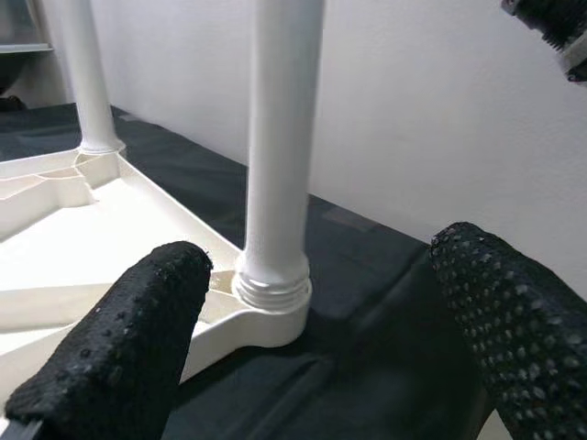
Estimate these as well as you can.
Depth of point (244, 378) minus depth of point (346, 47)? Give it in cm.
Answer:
-20 cm
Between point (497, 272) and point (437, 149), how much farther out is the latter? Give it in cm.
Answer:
38 cm
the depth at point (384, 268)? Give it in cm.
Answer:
43 cm
